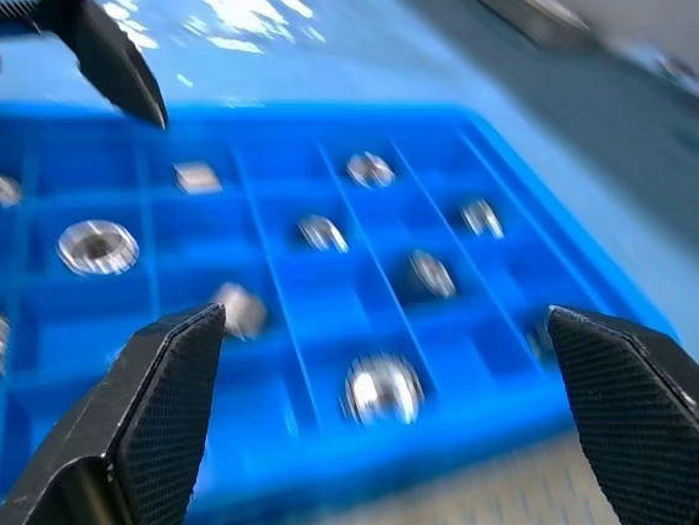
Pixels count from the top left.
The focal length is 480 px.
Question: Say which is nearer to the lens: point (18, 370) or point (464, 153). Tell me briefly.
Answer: Looking at point (18, 370) and point (464, 153), the camera sits closer to point (18, 370).

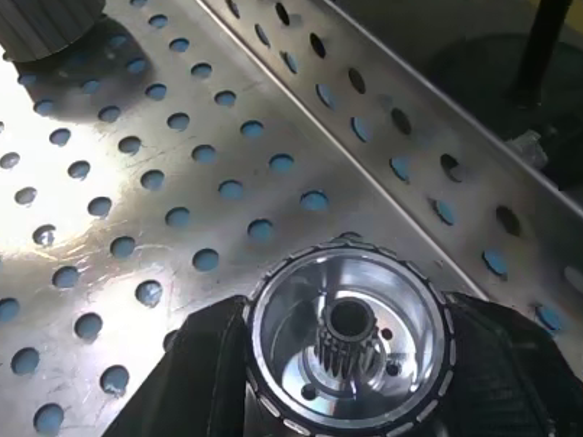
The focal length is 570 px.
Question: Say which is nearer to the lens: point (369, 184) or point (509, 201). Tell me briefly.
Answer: Looking at point (369, 184) and point (509, 201), the camera sits closer to point (509, 201).

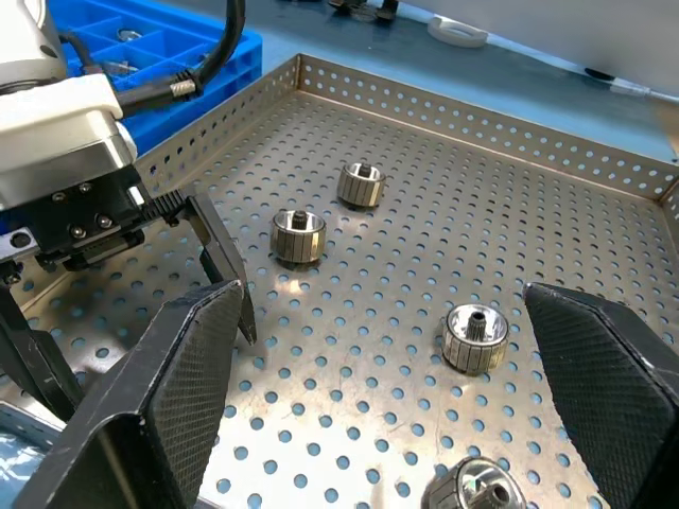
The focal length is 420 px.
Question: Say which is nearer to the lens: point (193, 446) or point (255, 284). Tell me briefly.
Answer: Looking at point (193, 446) and point (255, 284), the camera sits closer to point (193, 446).

